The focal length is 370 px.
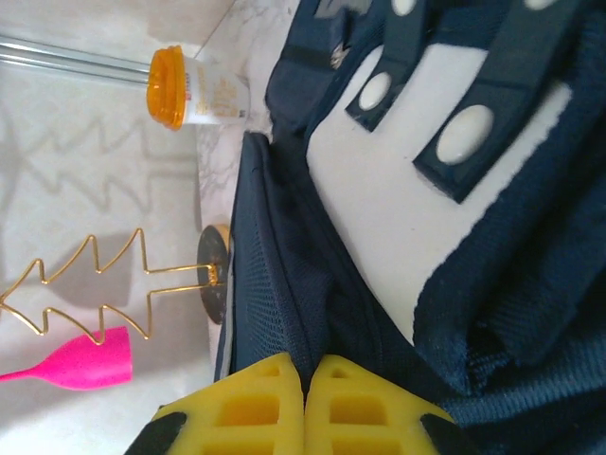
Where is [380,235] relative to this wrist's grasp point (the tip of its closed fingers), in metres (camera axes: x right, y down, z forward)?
(0.020, -0.035, 0.005)

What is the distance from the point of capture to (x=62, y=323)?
1.977ft

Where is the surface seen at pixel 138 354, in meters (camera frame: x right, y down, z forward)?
(-0.295, 0.221, 0.665)

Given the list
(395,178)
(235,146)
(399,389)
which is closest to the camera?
(399,389)

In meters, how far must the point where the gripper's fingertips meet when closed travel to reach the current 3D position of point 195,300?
0.682

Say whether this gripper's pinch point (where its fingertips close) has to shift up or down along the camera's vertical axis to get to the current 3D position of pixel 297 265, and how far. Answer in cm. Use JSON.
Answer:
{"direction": "up", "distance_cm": 2.7}

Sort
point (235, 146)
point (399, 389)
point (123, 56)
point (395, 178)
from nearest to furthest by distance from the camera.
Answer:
point (399, 389) → point (395, 178) → point (235, 146) → point (123, 56)

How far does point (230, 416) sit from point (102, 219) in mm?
672

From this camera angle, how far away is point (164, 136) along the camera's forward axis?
2.368 ft

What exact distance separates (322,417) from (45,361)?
1.889 ft

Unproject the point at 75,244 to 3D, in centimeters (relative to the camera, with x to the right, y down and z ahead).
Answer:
(-38.3, 2.3, 62.3)

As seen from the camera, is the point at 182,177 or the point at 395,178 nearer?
the point at 395,178

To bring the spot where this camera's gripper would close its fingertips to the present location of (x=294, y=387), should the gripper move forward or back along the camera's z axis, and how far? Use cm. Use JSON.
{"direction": "back", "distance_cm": 2.1}

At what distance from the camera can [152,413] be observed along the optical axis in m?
0.672

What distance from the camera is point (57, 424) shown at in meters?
0.588

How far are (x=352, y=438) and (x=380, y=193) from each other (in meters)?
0.061

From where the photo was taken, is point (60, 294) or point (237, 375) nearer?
point (237, 375)

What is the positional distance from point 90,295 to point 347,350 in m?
0.661

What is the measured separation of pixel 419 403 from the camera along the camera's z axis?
0.218 ft

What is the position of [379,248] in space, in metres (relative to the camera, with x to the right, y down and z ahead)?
(0.020, 0.005, 0.098)

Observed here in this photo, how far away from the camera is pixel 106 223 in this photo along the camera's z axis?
2.146 feet

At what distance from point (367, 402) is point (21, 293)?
0.680 metres

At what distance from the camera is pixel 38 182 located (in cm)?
59.9

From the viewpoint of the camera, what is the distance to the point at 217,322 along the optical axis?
0.573m

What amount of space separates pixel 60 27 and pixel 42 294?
1.336 ft

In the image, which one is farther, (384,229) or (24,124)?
(24,124)

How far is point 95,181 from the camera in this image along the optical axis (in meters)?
0.648
